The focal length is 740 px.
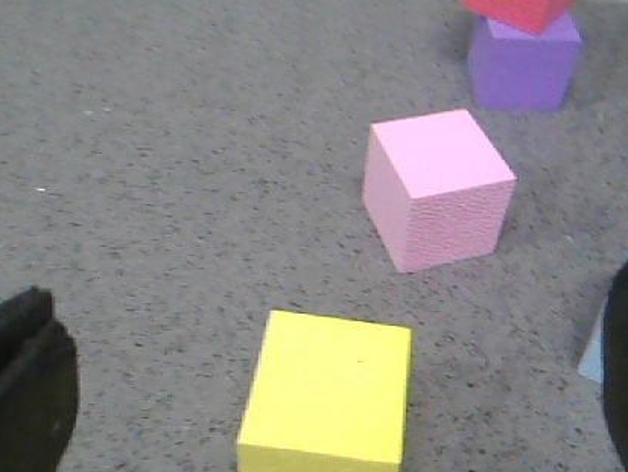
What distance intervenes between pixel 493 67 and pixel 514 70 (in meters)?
0.015

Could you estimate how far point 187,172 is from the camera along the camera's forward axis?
1.543 feet

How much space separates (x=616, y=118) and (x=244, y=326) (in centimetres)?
31.4

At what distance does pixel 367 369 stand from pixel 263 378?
1.62 inches

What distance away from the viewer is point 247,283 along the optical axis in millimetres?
410

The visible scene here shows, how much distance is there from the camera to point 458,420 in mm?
356

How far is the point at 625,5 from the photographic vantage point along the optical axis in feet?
2.096

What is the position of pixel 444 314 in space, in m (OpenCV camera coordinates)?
(0.070, 0.042, 0.399)

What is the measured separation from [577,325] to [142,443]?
227 millimetres

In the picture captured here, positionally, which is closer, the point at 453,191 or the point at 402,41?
the point at 453,191

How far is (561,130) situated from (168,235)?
0.912 feet

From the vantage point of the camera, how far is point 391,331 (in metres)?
0.315

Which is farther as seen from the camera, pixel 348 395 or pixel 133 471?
pixel 133 471

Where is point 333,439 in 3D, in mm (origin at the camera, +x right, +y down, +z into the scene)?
(8, 75, 281)

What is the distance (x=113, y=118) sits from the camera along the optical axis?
0.504 meters

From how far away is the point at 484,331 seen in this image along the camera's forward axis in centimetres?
39.2

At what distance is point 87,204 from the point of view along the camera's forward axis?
448 millimetres

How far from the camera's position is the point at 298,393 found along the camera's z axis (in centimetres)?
29.4

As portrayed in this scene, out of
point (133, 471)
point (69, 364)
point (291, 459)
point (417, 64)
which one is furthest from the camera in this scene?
point (417, 64)

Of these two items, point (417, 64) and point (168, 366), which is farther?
point (417, 64)

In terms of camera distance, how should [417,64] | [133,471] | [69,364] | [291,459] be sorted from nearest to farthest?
[69,364], [291,459], [133,471], [417,64]

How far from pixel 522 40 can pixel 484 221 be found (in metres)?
0.152

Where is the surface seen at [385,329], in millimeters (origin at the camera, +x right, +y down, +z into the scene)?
(30, 39, 315)
